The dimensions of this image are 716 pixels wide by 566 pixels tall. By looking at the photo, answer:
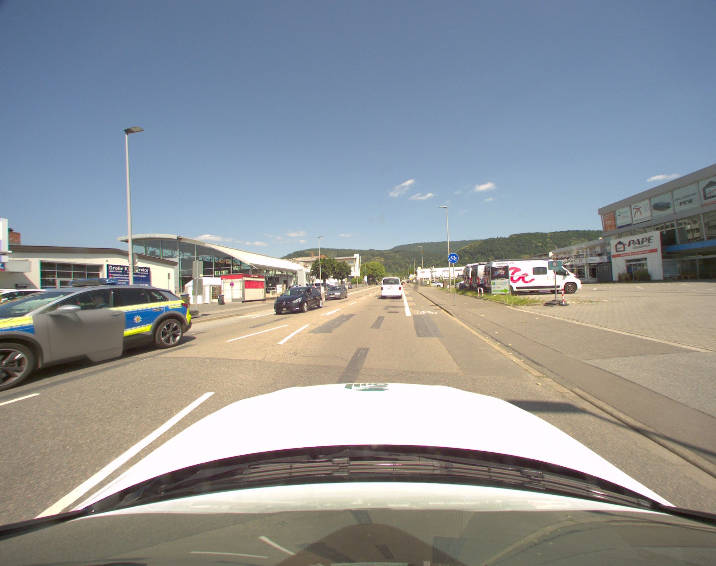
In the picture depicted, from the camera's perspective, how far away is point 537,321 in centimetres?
860

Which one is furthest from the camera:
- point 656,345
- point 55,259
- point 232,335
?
point 55,259

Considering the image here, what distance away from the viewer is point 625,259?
1372 inches

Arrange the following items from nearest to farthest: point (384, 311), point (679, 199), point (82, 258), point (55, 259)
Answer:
point (384, 311) → point (55, 259) → point (82, 258) → point (679, 199)

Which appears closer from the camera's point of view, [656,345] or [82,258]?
[656,345]

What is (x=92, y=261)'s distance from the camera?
75.4 ft

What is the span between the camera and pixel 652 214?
31.9 metres

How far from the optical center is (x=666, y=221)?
3143 centimetres

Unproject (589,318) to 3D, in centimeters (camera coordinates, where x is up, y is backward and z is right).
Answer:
(-113, -828, 701)

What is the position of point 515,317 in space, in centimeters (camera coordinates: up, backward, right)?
(-131, -973, 552)

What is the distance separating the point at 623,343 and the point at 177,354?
9.58 m

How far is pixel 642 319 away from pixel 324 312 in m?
11.9

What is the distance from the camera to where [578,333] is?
6.65 metres

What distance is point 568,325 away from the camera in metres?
7.73

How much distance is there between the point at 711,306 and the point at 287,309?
16.5m

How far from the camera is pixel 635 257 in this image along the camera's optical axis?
33.6 meters

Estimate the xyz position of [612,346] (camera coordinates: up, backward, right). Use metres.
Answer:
(-1.30, -5.43, 5.06)

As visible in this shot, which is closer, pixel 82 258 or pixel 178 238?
pixel 82 258

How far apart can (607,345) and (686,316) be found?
4765 mm

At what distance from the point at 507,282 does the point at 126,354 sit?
1780 centimetres

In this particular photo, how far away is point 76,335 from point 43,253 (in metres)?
23.7

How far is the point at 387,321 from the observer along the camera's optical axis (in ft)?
34.9

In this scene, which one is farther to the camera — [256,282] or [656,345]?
[256,282]
